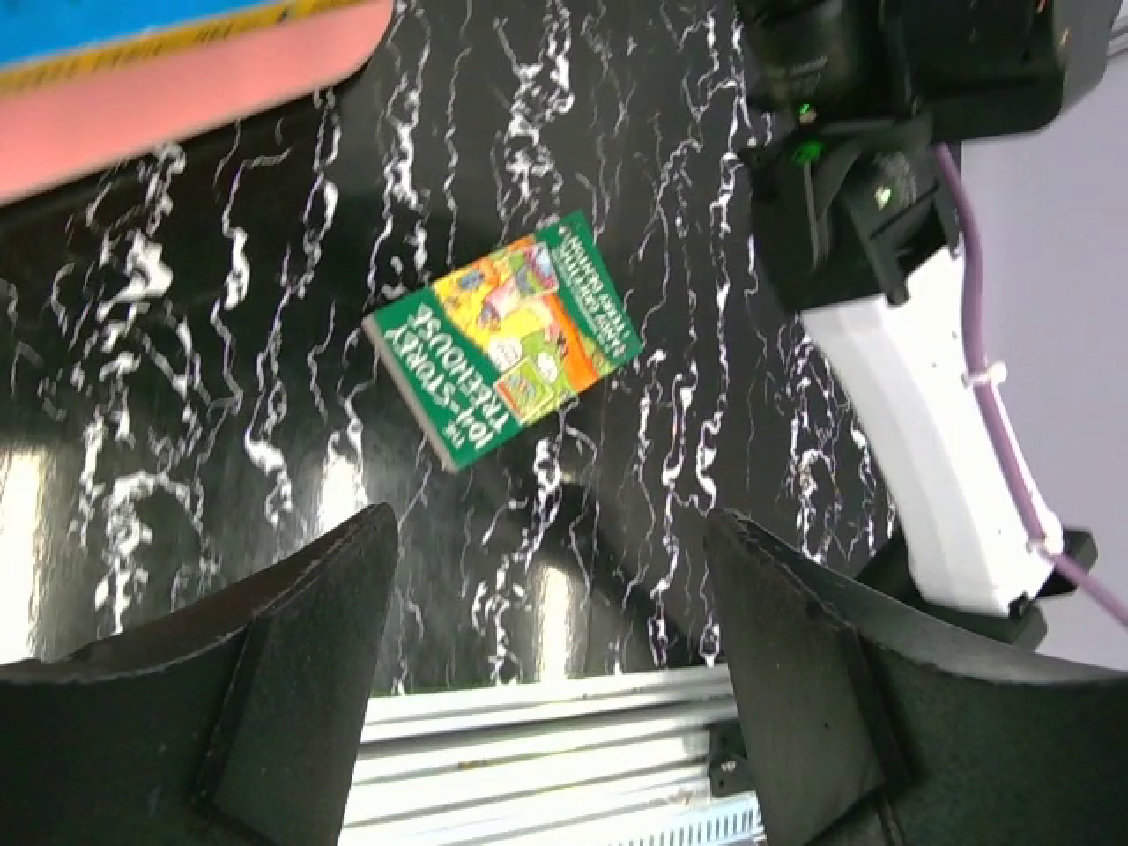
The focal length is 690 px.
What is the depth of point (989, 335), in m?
0.845
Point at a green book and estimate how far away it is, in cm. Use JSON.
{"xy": [515, 333], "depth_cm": 53.8}
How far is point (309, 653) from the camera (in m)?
0.094
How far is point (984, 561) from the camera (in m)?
0.342
